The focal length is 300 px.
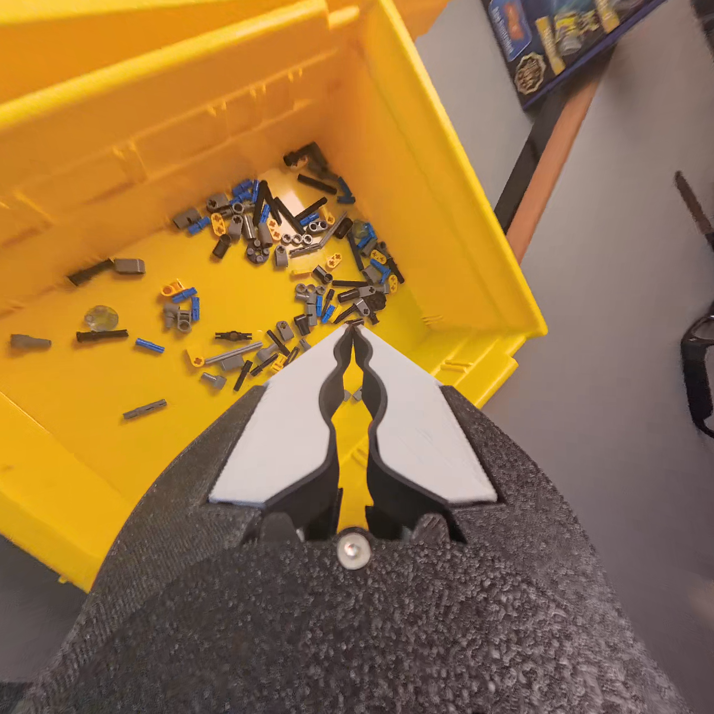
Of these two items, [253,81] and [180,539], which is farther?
[253,81]

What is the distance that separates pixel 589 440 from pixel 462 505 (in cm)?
32.2

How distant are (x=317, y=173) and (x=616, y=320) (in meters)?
0.322

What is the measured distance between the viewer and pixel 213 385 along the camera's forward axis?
0.205 m

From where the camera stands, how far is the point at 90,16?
104 mm

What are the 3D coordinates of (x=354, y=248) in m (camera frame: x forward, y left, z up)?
(0.246, 0.002, 0.089)

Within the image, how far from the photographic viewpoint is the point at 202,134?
0.495 feet

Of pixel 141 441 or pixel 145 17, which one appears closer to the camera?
pixel 145 17

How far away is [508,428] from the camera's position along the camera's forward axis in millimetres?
255

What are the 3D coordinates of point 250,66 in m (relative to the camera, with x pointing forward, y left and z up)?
(0.136, 0.048, 0.132)

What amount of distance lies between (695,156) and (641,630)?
1.901 ft

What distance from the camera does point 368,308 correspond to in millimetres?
252

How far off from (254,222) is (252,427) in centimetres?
18.3

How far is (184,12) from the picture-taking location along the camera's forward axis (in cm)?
11.7

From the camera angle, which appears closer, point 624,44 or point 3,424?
point 3,424

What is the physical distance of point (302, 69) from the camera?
0.514 ft

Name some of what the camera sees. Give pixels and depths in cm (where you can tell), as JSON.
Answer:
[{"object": "small black pin", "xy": [354, 321]}, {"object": "printed blue box", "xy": [560, 42], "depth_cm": 26.8}]

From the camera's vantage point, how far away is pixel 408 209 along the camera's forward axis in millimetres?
214
